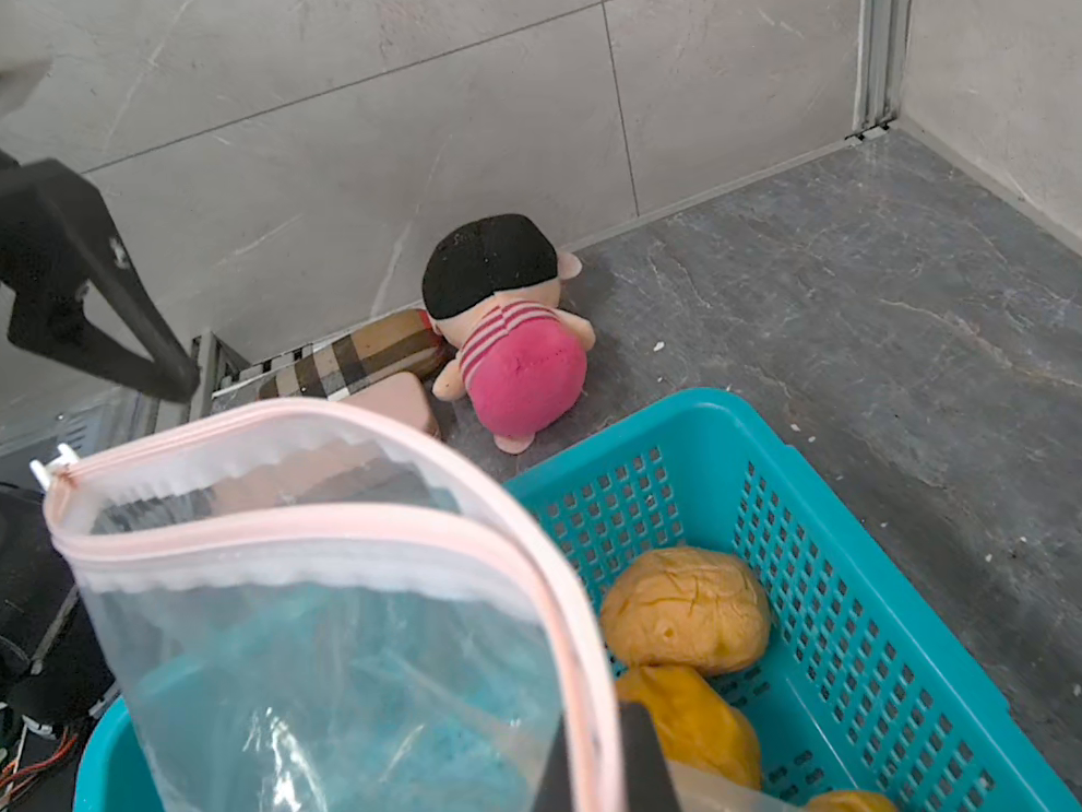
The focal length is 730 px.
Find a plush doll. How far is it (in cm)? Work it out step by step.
Position in the image: (500, 270)
Edge pixels: (498, 216), (523, 451)
Size in pixels = √((523 - 498)² + (451 - 216)²) = 236 px
Actual size ≈ 17.7 cm
Distance = focal length × actual size / size in pixels = 730 × 17.7 / 236 = 54.8 cm
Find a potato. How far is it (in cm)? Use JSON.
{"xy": [682, 611], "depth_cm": 37.3}
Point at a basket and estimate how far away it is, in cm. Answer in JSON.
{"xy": [871, 703], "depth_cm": 33.7}
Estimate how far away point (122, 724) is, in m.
0.336
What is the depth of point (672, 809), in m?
0.072
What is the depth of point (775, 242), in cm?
64.8
